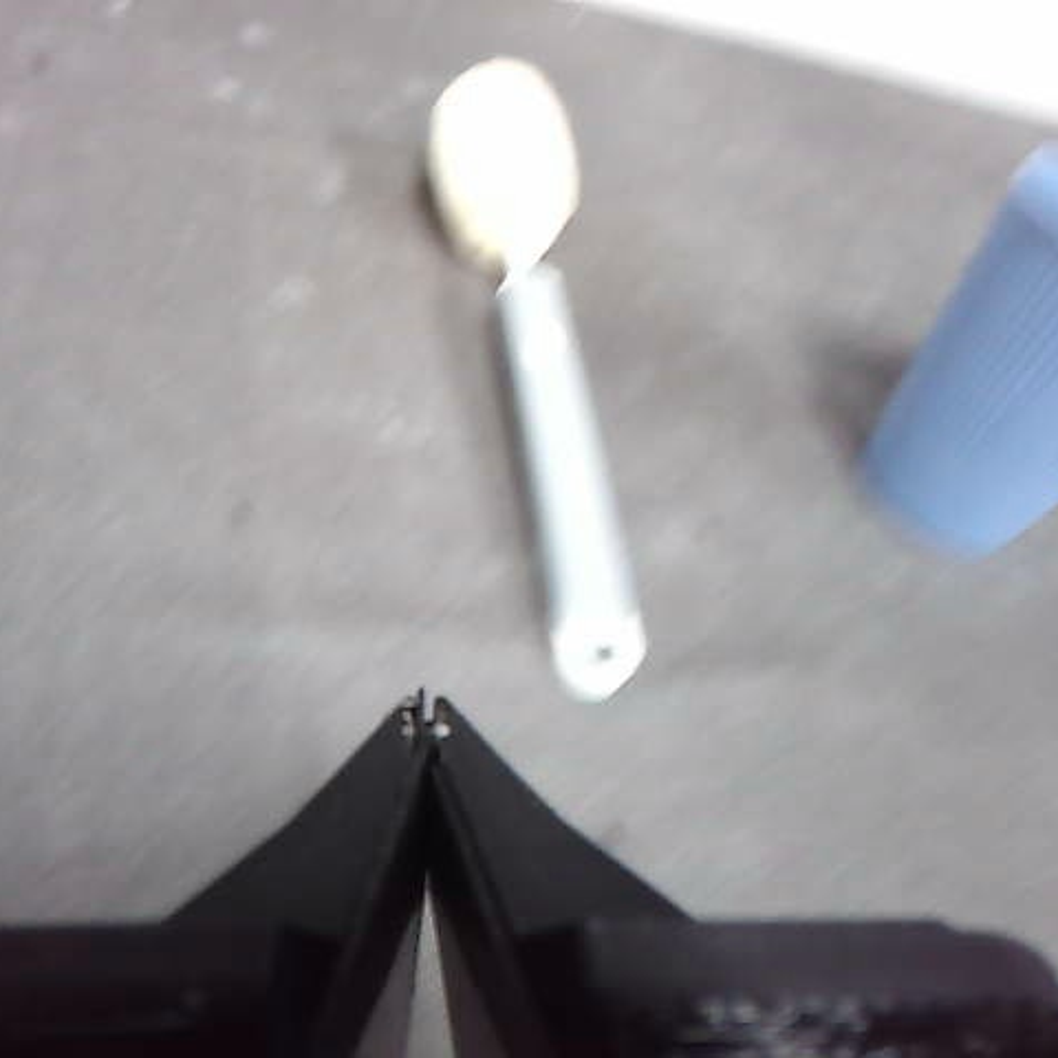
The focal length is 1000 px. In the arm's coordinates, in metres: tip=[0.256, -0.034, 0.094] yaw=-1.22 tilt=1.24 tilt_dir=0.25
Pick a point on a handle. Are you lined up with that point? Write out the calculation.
Handle: at (596, 618)
Where the gripper would land, going straight down: (305, 997)
Gap right in the picture ≈ 0.063 m
Gap up in the picture ≈ 0.094 m
Picture right, in the arm's axes = (cos(yaw), sin(yaw)) = (cos(-1.22), sin(-1.22)) = (0.344, -0.939)
Picture up, in the arm's axes = (-sin(yaw), cos(yaw)) = (0.939, 0.344)
Move = gap right × picture right + gap up × picture up = 0.063 × (0.344, -0.939) + 0.094 × (0.939, 0.344) = (0.110, -0.027) m
Goal = tip + move = (0.256, -0.034) + (0.110, -0.027) = (0.366, -0.061) m
Length of the move = √(0.110² + (-0.027)²) = 0.113 m
Lined up (within 0.02 m)? 0.113 ≥ 0.02, so no
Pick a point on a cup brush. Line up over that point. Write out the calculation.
Cup brush: at (503, 164)
Where the gripper would land, going straight down: (305, 997)
Gap right in the picture ≈ 0.038 m
Gap up in the picture ≈ 0.288 m
Picture right, in the arm's axes = (cos(yaw), sin(yaw)) = (cos(-1.22), sin(-1.22)) = (0.344, -0.939)
Picture up, in the arm's axes = (-sin(yaw), cos(yaw)) = (0.939, 0.344)
Move = gap right × picture right + gap up × picture up = 0.038 × (0.344, -0.939) + 0.288 × (0.939, 0.344) = (0.284, 0.063) m
Goal = tip + move = (0.256, -0.034) + (0.284, 0.063) = (0.540, 0.029) m
Length of the move = √(0.284² + 0.063²) = 0.291 m
Lined up already (within 0.02 m)? 0.291 ≥ 0.02, so no
